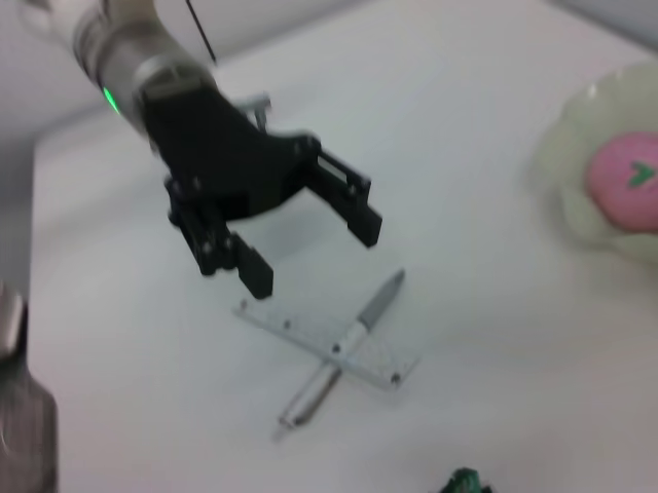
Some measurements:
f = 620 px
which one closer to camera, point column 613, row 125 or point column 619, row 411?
point column 619, row 411
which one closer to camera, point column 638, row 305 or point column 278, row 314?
point column 638, row 305
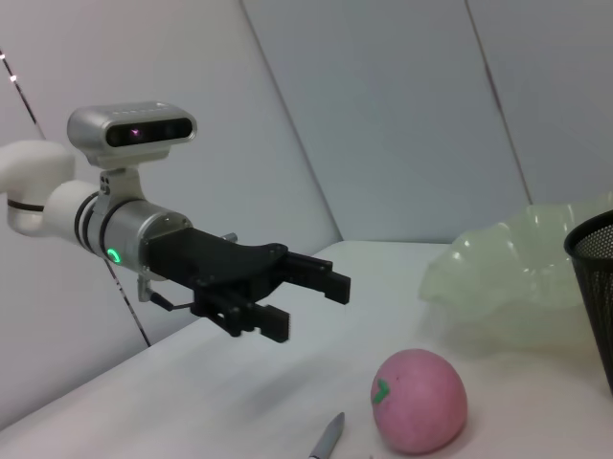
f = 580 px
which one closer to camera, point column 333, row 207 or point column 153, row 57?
point column 153, row 57
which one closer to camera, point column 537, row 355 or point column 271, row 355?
point column 537, row 355
